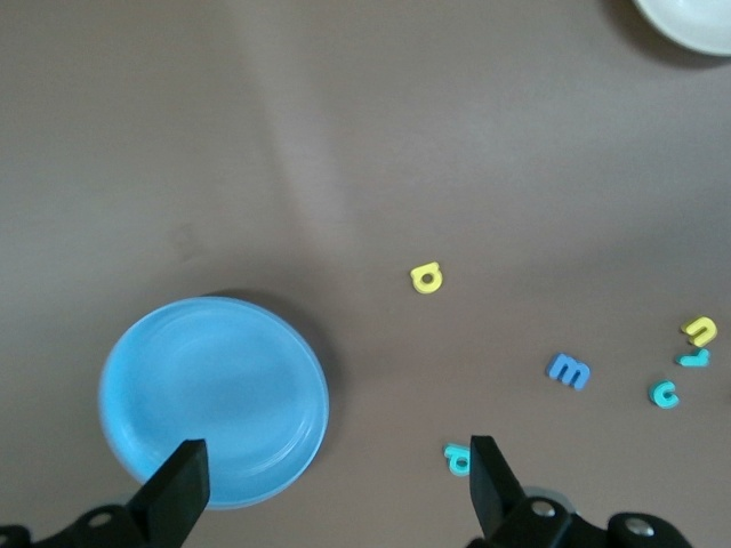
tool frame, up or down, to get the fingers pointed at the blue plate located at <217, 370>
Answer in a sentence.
Go down.
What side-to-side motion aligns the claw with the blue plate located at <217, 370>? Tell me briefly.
128 mm to the left or so.
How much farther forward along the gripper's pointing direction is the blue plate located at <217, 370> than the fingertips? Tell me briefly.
236 mm in the pointing direction.
